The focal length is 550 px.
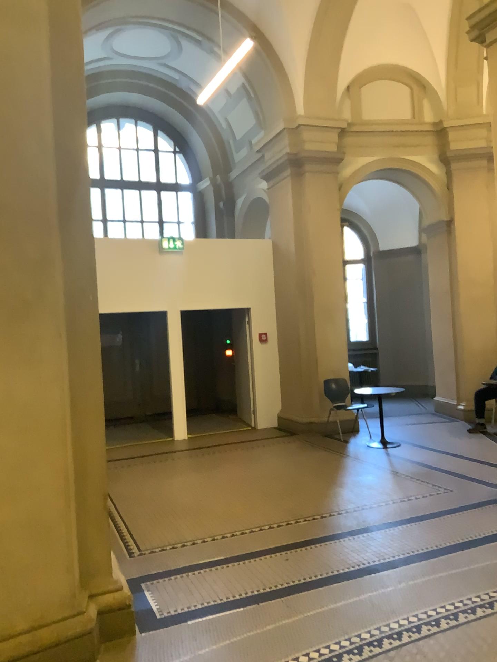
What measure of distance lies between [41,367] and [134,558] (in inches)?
72.1

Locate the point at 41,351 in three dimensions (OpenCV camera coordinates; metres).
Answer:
(-1.01, 0.14, 2.72)

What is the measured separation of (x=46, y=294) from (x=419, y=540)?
305 cm

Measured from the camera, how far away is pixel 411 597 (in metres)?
3.17

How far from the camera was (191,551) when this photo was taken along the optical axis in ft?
13.1

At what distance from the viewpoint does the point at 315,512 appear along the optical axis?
466 centimetres

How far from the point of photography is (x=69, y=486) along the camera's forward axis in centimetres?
280

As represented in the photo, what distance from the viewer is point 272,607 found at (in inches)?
124

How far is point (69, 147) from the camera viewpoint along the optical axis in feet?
9.73

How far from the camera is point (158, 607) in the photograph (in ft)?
10.4

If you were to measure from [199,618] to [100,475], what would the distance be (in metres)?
0.95

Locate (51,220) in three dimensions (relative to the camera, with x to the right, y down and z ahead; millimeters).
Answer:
(-1016, -540, 2871)

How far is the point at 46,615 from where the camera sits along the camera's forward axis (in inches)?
104

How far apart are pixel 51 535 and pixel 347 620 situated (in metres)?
1.60

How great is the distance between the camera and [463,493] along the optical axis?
4.81 m

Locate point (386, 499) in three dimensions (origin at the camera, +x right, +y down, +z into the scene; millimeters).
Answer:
(1207, 1531, 4824)
